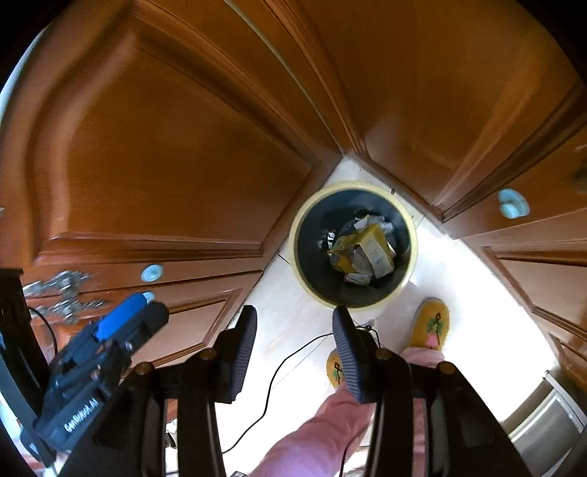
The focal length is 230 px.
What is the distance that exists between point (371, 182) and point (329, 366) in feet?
1.82

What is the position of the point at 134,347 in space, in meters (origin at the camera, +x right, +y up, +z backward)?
(-0.103, -0.062, -0.108)

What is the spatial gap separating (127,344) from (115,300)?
0.815 feet

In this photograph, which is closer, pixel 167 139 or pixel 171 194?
pixel 167 139

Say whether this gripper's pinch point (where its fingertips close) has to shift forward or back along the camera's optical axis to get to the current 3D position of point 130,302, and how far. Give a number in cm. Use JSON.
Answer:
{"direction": "forward", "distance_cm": 3.7}

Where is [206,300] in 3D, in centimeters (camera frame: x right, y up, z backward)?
(-21.8, -12.3, -52.5)

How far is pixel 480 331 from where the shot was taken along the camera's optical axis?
1.475 ft

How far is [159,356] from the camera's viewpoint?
494 mm

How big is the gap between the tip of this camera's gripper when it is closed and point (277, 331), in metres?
0.64

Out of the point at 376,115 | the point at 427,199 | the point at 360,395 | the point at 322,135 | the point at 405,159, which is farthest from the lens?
the point at 322,135

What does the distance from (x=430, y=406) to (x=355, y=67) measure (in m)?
0.26

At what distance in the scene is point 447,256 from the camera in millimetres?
504

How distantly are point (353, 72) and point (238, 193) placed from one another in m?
0.27

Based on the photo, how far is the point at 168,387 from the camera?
63 mm

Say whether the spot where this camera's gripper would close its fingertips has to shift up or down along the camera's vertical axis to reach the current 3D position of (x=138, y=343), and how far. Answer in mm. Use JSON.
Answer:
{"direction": "down", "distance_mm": 24}

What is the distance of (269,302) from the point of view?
0.73 meters

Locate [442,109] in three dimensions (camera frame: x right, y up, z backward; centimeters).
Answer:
(12.8, 12.2, -13.3)

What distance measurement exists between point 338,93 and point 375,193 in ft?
0.63

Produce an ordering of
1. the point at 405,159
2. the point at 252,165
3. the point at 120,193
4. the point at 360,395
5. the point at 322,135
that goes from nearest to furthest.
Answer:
the point at 360,395, the point at 120,193, the point at 405,159, the point at 252,165, the point at 322,135

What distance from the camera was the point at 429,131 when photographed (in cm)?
18.3

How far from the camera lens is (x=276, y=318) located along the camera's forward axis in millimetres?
718

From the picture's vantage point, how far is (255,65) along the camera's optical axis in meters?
0.21

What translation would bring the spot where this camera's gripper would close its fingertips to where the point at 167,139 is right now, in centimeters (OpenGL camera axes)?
(-14.8, 16.6, -7.9)

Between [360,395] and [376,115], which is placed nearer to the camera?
[360,395]

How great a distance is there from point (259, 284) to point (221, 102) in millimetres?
594

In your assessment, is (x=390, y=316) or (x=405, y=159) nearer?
(x=405, y=159)

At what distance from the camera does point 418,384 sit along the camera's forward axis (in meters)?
0.06
